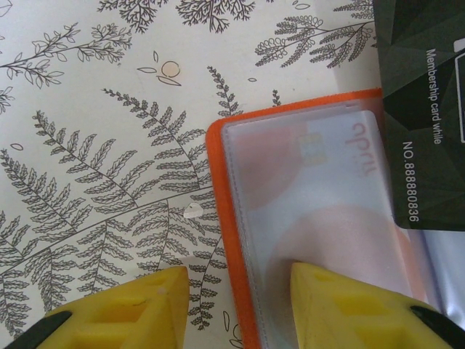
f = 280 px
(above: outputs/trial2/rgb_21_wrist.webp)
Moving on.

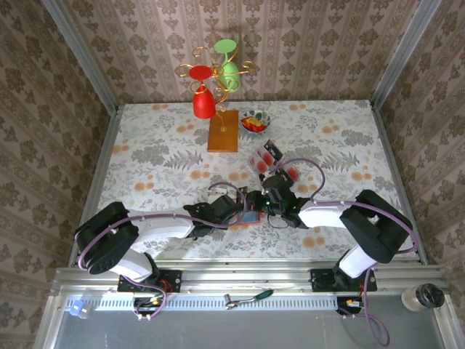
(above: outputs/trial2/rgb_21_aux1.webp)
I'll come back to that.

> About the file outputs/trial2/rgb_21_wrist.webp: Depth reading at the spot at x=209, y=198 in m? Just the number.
0.108
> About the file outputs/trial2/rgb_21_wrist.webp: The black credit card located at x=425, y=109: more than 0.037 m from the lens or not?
Yes.
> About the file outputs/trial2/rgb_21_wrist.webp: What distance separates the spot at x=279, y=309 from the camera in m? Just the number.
0.100
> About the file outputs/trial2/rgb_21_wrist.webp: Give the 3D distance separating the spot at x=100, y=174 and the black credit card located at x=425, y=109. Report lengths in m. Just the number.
0.117
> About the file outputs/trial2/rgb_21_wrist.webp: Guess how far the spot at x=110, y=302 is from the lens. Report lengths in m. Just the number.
0.070
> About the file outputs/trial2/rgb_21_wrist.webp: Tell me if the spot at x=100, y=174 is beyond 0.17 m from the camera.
No.
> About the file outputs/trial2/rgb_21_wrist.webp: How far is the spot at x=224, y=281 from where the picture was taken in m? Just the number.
0.104
